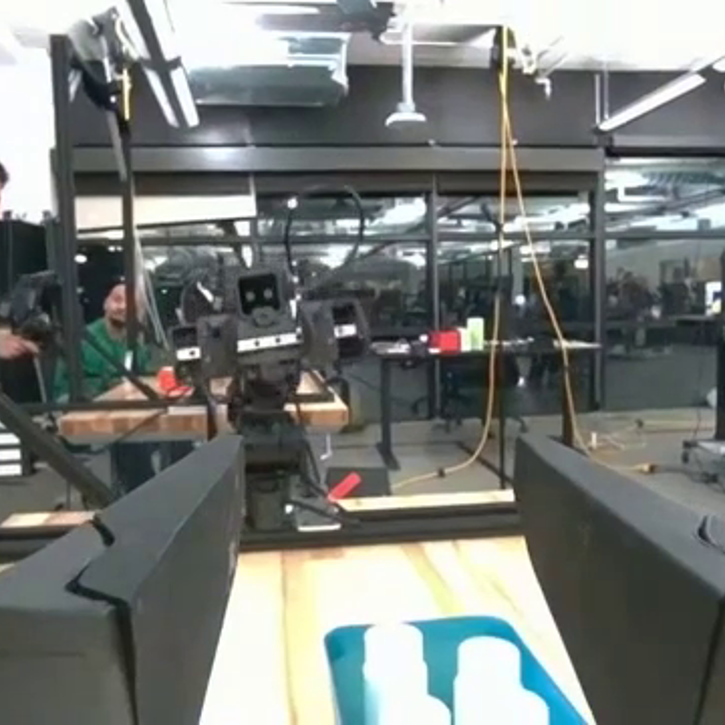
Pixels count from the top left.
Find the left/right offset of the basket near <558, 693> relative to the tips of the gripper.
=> Right 11.4 centimeters
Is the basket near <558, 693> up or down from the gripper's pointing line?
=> Down
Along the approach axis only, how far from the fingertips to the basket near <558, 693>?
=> 17.5 centimeters
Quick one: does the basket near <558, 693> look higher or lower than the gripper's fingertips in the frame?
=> Lower
